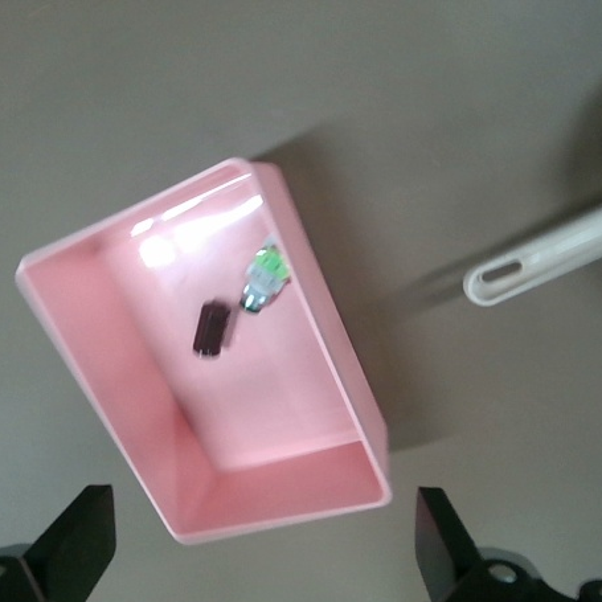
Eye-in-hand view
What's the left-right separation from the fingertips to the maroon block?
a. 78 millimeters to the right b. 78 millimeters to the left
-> b
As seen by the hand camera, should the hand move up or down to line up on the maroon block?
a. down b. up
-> b
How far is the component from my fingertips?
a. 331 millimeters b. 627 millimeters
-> a
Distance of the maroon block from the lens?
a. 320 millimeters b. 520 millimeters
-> b
